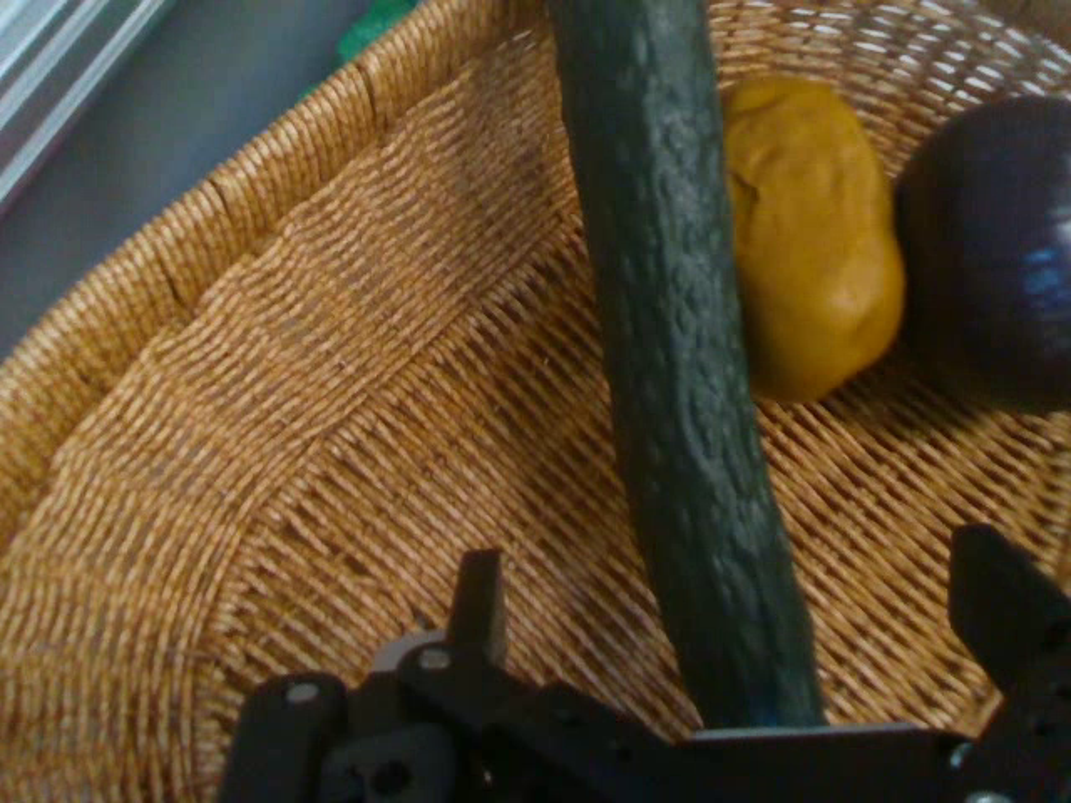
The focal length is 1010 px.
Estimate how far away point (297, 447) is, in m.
0.279
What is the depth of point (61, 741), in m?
0.235
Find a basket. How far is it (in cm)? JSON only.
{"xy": [253, 417], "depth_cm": 27.0}
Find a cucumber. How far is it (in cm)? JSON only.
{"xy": [670, 335], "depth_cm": 21.8}
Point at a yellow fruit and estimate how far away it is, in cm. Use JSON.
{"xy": [812, 236], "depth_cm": 25.1}
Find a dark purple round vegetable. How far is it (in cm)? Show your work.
Location: (996, 250)
Opposite edges: (983, 104), (983, 404)
Apparent size = 404 − 104 = 300 px
Actual size ≈ 7.6 cm
Depth = focal length × actual size ÷ apparent size = 1010 × 7.6 ÷ 300 = 25.6 cm
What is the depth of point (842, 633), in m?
0.275
